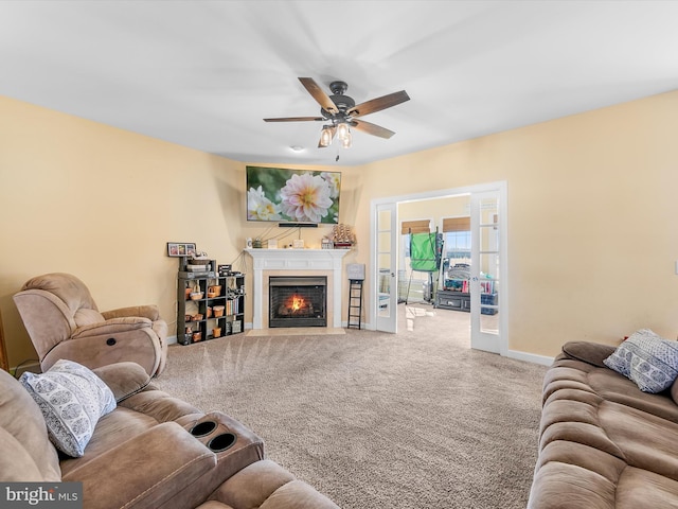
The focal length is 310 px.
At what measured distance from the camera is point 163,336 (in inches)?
120

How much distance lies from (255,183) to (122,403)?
370 cm

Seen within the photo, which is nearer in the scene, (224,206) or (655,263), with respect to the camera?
(655,263)

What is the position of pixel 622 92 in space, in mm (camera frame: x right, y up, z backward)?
(2626, 1497, -2832)

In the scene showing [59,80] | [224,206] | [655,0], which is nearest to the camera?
[655,0]

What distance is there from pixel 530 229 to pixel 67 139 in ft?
17.4

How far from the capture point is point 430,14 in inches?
75.2

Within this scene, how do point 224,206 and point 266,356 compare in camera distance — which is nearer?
point 266,356

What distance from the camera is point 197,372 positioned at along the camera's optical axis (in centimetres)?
323

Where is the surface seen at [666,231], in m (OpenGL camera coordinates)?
(3.05, 0.21, -2.84)

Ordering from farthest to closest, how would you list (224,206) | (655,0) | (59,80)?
(224,206), (59,80), (655,0)

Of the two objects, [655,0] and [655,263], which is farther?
[655,263]

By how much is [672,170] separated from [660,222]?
48 cm

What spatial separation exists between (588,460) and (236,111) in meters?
3.73

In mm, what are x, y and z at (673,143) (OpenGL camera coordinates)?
(3068, 1016, -2805)

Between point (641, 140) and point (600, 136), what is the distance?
1.07 ft

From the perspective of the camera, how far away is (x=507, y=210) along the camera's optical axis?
3773 millimetres

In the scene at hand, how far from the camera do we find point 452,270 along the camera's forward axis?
7.46 m

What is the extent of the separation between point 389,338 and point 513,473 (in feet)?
9.29

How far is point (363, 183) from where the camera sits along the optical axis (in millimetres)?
5152

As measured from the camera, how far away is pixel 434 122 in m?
3.50

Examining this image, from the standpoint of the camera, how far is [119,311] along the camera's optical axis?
335 centimetres

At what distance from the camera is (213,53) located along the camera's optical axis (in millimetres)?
2297
